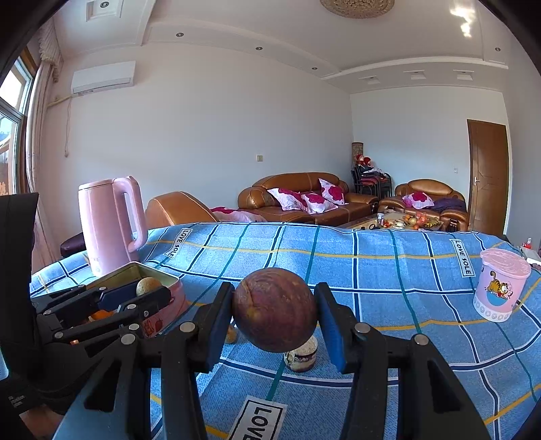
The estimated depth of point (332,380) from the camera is 15.4 cm.
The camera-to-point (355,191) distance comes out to 378.7 cm.
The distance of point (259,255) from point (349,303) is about 19.6 cm.
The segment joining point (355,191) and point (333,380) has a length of 406.8 cm.
